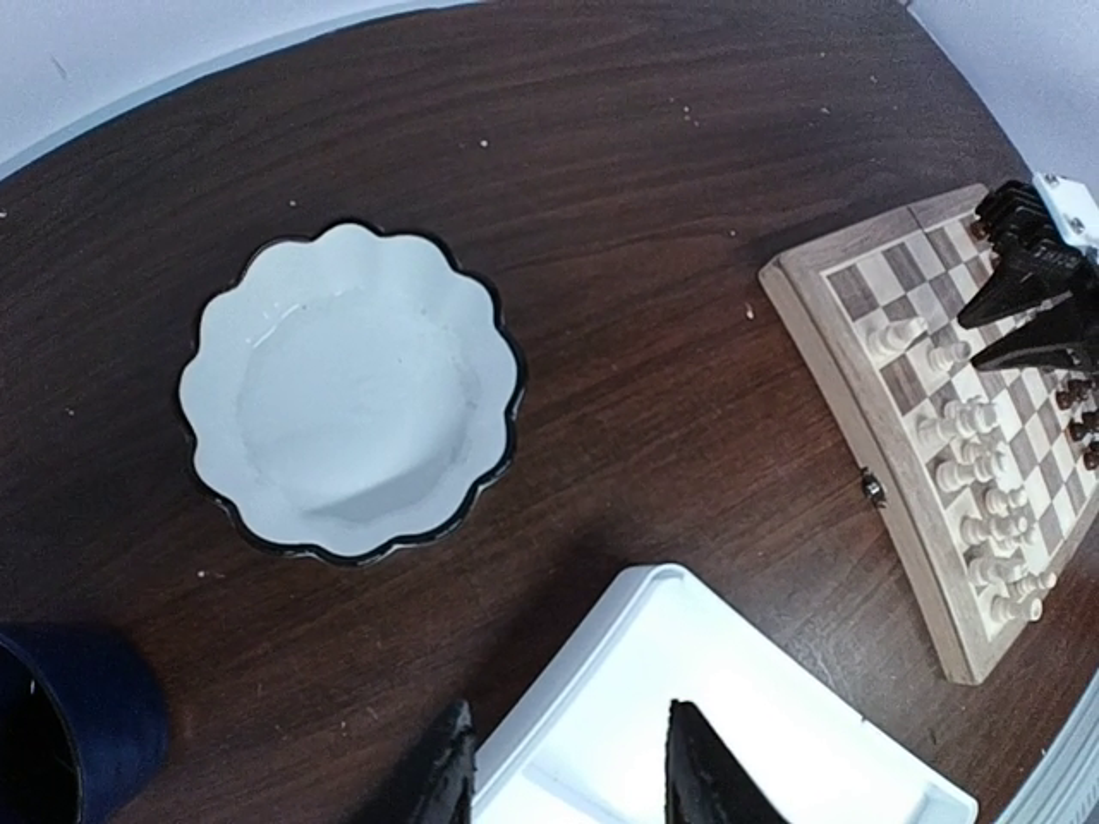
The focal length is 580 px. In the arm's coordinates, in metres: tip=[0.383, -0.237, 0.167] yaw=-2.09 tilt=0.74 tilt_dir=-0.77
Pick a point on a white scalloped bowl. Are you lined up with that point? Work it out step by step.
White scalloped bowl: at (352, 381)
Spot straight below the gripper: (490, 647)
Error right in the picture ~ -0.068 m
Error up in the picture ~ 0.112 m
Picture right, in the arm's axes = (cos(yaw), sin(yaw)) = (cos(-2.09), sin(-2.09)) = (-0.496, -0.868)
Picture up, in the arm's axes = (-sin(yaw), cos(yaw)) = (0.868, -0.496)
Move = error right * picture right + error up * picture up = -0.068 * (-0.496, -0.868) + 0.112 * (0.868, -0.496) = (0.131, 0.003) m
Goal = tip + move = (0.383, -0.237) + (0.131, 0.003) = (0.514, -0.234) m
Distance to move = sqrt(0.131**2 + 0.003**2) = 0.131 m
Lined up (within 0.02 m)? 0.131 >= 0.02, so no
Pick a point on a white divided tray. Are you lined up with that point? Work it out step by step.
White divided tray: at (574, 756)
Spot straight below the gripper: (490, 647)
Error right in the picture ~ 0.037 m
Error up in the picture ~ -0.051 m
Picture right, in the arm's axes = (cos(yaw), sin(yaw)) = (cos(-2.09), sin(-2.09)) = (-0.496, -0.868)
Picture up, in the arm's axes = (-sin(yaw), cos(yaw)) = (0.868, -0.496)
Move = error right * picture right + error up * picture up = 0.037 * (-0.496, -0.868) + (-0.051) * (0.868, -0.496) = (-0.063, -0.007) m
Goal = tip + move = (0.383, -0.237) + (-0.063, -0.007) = (0.320, -0.244) m
Distance to move = sqrt((-0.063)**2 + (-0.007)**2) = 0.063 m
Lined up (within 0.02 m)? 0.063 >= 0.02, so no
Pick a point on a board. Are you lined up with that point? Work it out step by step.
Board: at (914, 261)
Spot straight below the gripper: (490, 647)
Error right in the picture ~ 0.260 m
Error up in the picture ~ 0.224 m
Picture right, in the arm's axes = (cos(yaw), sin(yaw)) = (cos(-2.09), sin(-2.09)) = (-0.496, -0.868)
Picture up, in the arm's axes = (-sin(yaw), cos(yaw)) = (0.868, -0.496)
Move = error right * picture right + error up * picture up = 0.260 * (-0.496, -0.868) + 0.224 * (0.868, -0.496) = (0.065, -0.337) m
Goal = tip + move = (0.383, -0.237) + (0.065, -0.337) = (0.448, -0.574) m
Distance to move = sqrt(0.065**2 + (-0.337)**2) = 0.343 m
Lined up (within 0.02 m)? 0.343 >= 0.02, so no
